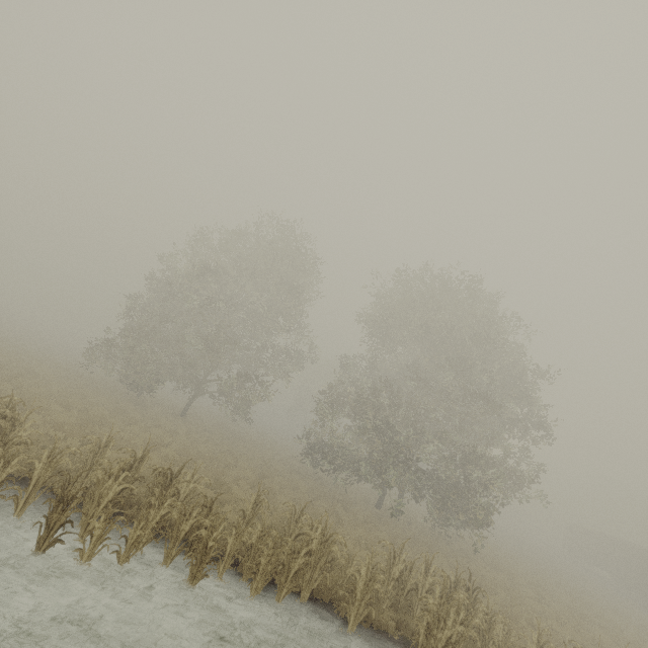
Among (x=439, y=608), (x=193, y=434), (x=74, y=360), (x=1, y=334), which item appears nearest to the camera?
(x=439, y=608)

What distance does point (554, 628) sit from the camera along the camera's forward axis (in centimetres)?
1308

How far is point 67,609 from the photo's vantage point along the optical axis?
215 inches

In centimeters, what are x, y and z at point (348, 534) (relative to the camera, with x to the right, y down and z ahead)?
(111, 940, 1450)

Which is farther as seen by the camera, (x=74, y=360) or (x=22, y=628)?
(x=74, y=360)

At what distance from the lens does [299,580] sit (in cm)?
794

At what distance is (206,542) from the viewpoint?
23.8ft

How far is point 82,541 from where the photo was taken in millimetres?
6359

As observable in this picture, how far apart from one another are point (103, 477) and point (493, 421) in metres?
21.5

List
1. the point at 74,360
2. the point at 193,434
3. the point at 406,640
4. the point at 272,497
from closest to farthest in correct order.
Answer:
1. the point at 406,640
2. the point at 272,497
3. the point at 193,434
4. the point at 74,360

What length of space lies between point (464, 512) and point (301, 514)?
12454 millimetres

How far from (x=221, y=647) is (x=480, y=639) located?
7.03 meters

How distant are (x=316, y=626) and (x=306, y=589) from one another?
787mm

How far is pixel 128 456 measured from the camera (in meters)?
12.0

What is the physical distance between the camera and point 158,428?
17578 mm

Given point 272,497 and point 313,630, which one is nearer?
point 313,630

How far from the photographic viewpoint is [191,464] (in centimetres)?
1401

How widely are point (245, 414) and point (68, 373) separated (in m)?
13.6

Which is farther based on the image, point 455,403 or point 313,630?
point 455,403

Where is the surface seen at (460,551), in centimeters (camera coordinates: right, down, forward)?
(858, 1432, 2041)
